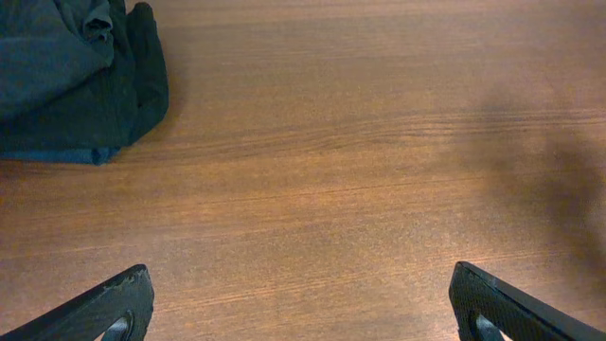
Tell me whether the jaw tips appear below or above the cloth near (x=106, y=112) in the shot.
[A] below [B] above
[A]
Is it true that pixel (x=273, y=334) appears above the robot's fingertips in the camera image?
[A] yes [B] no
[B]
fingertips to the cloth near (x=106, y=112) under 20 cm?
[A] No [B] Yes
[A]
